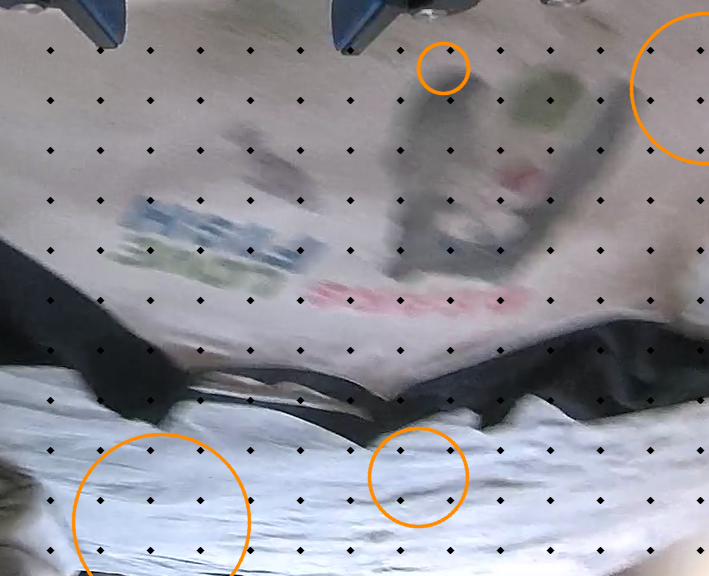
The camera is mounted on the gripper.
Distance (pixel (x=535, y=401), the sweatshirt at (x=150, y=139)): 0.340 m
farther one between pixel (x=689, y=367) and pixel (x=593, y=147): Pixel (x=689, y=367)
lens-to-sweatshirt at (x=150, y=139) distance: 0.199 m
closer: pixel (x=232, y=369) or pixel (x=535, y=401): Pixel (x=232, y=369)
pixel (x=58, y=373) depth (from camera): 0.362 m
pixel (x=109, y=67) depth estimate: 0.171 m
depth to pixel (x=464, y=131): 0.208 m
